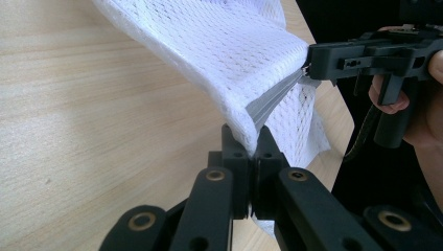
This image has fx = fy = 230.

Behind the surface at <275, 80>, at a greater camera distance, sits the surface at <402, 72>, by 0.027 m.
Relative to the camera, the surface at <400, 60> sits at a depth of 0.158 m.
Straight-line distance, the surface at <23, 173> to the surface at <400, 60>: 0.226 m.
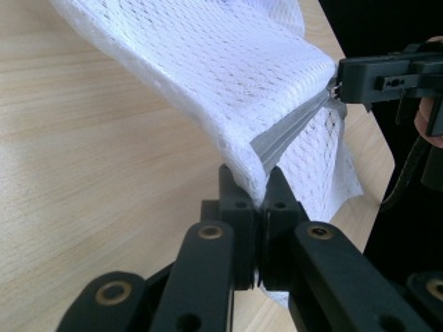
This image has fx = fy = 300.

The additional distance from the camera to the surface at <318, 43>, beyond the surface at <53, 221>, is 0.313 m.
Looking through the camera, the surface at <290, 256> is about 0.079 m away.
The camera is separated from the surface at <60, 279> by 0.103 m.
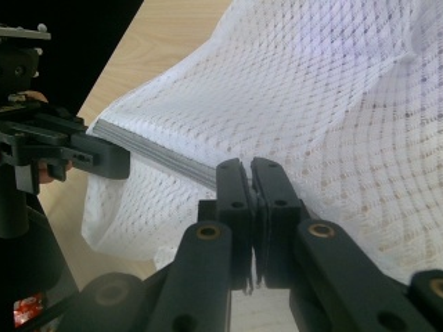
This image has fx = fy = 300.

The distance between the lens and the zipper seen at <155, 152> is 0.148 m.
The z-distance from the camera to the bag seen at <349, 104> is 0.153 m.
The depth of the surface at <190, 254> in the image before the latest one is 0.064 m.
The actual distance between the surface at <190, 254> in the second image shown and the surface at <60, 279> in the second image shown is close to 0.067 m.
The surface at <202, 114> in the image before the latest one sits 0.096 m from the camera.
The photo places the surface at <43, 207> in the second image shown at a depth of 0.106 m.
